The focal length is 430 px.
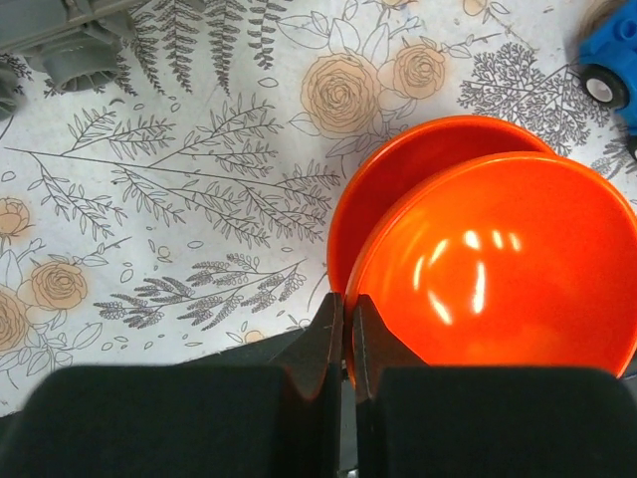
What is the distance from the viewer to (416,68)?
21.2 cm

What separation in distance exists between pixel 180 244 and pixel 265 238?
43 mm

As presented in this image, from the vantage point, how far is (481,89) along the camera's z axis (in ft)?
0.704

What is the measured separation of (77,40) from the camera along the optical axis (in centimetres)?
17.9

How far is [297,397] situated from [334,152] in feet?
0.619

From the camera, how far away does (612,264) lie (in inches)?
5.89

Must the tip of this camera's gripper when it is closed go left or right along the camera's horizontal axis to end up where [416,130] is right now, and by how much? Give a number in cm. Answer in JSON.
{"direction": "right", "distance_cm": 2.5}

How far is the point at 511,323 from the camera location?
0.172 metres

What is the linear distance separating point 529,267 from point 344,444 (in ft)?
0.407

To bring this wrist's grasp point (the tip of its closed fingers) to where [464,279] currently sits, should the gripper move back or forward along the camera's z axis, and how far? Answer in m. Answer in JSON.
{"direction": "forward", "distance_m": 0.024}

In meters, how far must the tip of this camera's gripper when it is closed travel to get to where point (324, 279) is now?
0.088

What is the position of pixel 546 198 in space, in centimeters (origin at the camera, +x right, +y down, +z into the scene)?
(8.4, -1.5, 15.0)

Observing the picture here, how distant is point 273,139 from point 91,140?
87 millimetres

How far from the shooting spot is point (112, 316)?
237mm

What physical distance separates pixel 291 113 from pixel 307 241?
0.066 metres

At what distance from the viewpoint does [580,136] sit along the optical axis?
221 millimetres

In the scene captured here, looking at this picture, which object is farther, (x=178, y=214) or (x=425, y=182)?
(x=178, y=214)

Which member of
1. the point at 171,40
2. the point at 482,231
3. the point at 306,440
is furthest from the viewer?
the point at 171,40

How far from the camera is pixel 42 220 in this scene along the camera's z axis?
8.84 inches

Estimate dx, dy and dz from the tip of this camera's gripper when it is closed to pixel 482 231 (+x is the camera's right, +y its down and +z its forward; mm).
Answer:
(54, -23, 19)

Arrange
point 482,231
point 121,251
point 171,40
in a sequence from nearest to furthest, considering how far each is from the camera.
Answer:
point 482,231 < point 171,40 < point 121,251

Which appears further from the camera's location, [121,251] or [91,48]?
[121,251]

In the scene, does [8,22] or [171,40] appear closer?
[8,22]

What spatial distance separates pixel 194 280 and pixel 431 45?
172 millimetres

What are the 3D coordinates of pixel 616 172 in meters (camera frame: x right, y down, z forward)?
(0.169, -0.038, 0.226)

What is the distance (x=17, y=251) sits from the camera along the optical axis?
0.748 feet

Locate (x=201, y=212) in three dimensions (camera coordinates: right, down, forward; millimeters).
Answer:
(-59, -13, 226)
